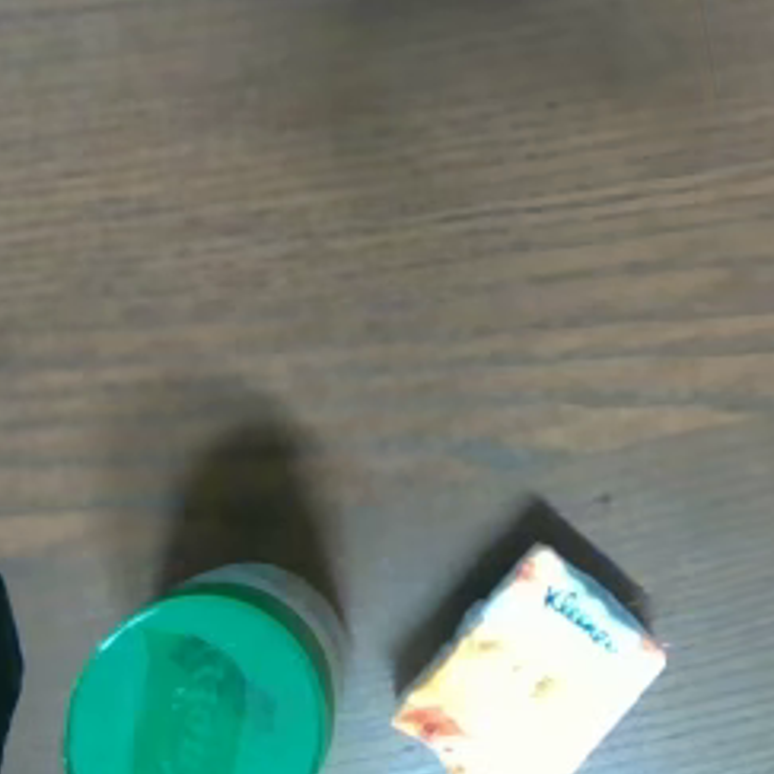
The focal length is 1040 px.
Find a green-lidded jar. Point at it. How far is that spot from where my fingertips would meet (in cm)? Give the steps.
Where the fingertips would meet: at (489, 631), depth ≈ 9.5 cm
Green-lidded jar: at (211, 680), depth ≈ 25.9 cm
Forward = object depth − fingertip depth = 25.9 − 9.5 = 16.4 cm
Right of the fingertips ≈ -7.1 cm
Down from the fingertips ≈ 7.0 cm
Straight-line distance = √(forward² + right² + down²) = √(16.4² + (-7.1)² + 7.0²) = 19.2 cm
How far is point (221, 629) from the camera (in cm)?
26.1
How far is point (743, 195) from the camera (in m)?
0.380
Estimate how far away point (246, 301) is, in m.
0.361
